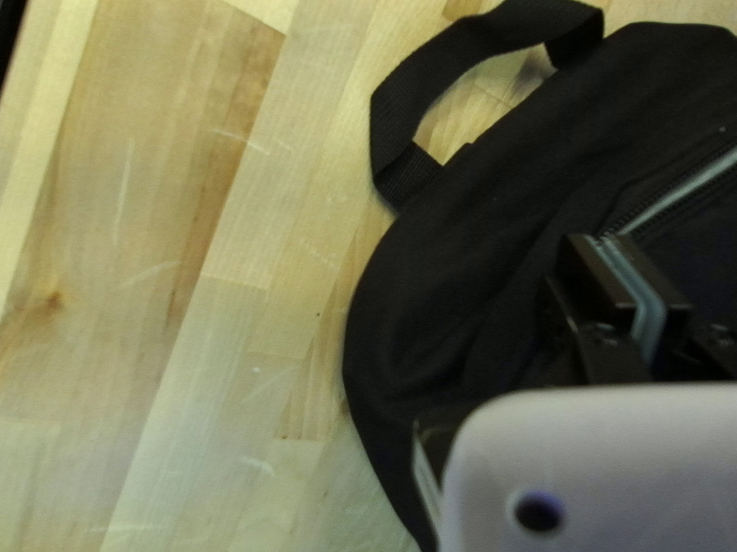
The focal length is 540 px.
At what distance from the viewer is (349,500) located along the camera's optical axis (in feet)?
0.942

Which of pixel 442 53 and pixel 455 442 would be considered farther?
pixel 442 53

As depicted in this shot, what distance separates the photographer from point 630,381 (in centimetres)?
10.4

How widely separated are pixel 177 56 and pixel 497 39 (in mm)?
131

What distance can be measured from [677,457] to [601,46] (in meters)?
0.220

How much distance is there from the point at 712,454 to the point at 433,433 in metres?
0.048

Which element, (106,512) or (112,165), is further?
(106,512)

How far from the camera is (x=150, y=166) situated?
0.621 feet

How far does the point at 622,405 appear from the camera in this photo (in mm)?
86

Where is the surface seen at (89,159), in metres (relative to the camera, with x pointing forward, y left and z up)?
(0.180, 0.093, 0.039)

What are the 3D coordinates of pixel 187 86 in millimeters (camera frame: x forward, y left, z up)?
(186, 62, 66)

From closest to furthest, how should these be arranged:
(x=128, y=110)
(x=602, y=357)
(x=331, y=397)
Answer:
(x=602, y=357), (x=128, y=110), (x=331, y=397)

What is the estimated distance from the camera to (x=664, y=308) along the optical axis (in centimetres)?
12.7

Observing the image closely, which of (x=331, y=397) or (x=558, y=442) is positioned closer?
(x=558, y=442)

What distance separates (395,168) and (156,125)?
0.310ft

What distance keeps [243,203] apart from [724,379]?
16.5 centimetres

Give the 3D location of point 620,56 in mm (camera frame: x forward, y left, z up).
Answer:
(238, -113, 99)

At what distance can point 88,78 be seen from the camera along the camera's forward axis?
172 mm

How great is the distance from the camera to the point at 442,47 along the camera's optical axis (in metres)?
0.222

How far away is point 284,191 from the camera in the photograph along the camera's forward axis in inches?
8.45

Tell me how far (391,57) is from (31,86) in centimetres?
12.7

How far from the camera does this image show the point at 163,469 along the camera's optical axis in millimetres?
231

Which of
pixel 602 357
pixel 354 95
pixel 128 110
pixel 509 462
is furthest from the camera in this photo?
pixel 354 95
